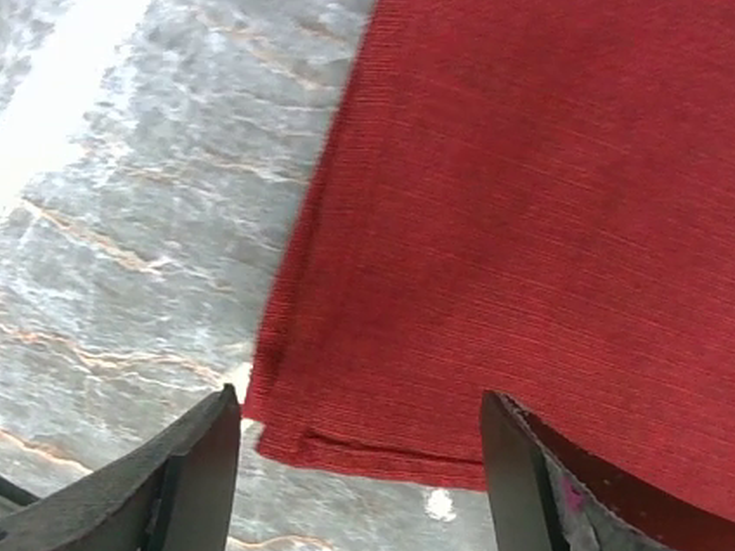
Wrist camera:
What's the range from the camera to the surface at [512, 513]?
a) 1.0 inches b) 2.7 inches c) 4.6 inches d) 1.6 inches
c)
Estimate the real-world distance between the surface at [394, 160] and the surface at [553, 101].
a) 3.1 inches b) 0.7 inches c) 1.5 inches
c)
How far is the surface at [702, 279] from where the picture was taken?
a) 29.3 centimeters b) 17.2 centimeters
b)
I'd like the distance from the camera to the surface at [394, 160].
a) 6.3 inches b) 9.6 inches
a)
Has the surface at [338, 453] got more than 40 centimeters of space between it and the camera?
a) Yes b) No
b)
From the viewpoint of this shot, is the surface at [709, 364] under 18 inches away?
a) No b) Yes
b)
